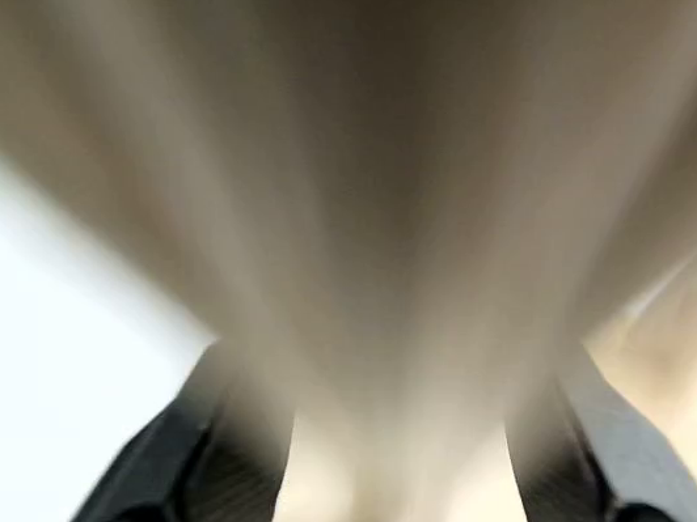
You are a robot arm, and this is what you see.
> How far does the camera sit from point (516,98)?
6.5 cm
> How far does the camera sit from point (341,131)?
6.6 cm
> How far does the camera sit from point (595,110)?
7.2 cm
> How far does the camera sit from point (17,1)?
8.5 cm
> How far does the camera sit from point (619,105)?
7.3 cm
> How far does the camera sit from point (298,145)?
7.2 cm
